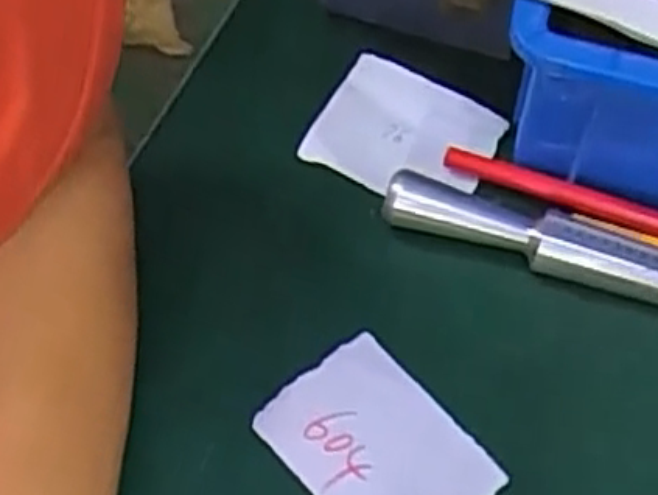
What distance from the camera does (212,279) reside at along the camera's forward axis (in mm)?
384

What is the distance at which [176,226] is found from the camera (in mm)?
400

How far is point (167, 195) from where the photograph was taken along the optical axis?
0.408 m

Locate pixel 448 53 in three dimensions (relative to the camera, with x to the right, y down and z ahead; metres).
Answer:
(0.054, -0.086, 0.441)

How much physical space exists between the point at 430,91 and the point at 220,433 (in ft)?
0.576

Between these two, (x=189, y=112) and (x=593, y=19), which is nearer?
(x=593, y=19)

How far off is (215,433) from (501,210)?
5.45 inches

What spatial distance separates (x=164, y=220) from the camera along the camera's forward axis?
0.400 meters

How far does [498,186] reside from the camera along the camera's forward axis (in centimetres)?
39.3

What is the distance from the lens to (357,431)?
34.6 cm

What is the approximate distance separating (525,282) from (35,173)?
0.626ft

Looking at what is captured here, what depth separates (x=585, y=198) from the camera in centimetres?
38.2

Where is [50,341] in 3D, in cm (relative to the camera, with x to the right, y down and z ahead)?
(-8.5, 2.9, 29.7)

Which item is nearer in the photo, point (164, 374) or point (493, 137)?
point (164, 374)

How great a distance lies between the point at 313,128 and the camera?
411mm

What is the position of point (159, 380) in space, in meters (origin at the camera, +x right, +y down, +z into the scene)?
(-0.063, 0.049, 0.358)

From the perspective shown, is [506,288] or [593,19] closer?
[593,19]

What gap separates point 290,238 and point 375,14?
0.115 meters

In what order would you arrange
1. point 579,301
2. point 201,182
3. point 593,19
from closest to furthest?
point 593,19
point 579,301
point 201,182

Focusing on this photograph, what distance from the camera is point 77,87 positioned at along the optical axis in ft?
0.956

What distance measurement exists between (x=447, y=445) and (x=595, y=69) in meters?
0.138

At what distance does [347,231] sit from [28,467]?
0.541 ft

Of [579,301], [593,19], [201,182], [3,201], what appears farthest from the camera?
[201,182]
